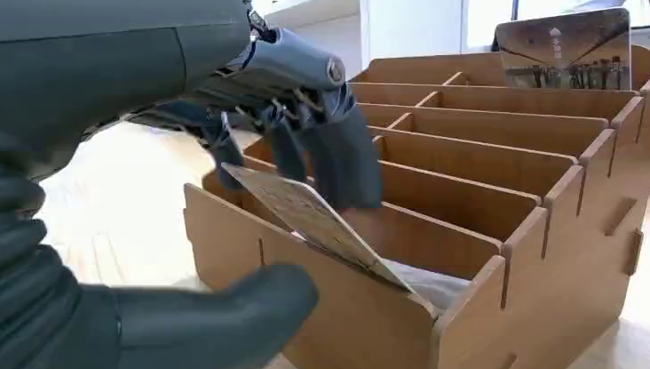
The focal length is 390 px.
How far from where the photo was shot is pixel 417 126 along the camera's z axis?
0.23 metres

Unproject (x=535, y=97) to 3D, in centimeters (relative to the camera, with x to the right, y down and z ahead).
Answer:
(11.0, -4.6, 20.6)

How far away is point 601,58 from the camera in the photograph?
184 millimetres

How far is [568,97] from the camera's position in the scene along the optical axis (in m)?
0.20

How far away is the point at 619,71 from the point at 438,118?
8.3cm

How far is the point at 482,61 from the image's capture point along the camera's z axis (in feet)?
0.80

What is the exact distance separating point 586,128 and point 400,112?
0.309 ft

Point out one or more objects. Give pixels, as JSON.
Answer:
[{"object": "thin printed rectangular card", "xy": [312, 224]}]

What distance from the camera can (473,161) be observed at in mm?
184

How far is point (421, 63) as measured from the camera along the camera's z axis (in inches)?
10.95

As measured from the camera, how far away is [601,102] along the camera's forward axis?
0.608 feet

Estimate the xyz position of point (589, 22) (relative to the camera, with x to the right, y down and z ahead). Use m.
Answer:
(0.120, -0.074, 0.180)

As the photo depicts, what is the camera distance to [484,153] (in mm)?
179
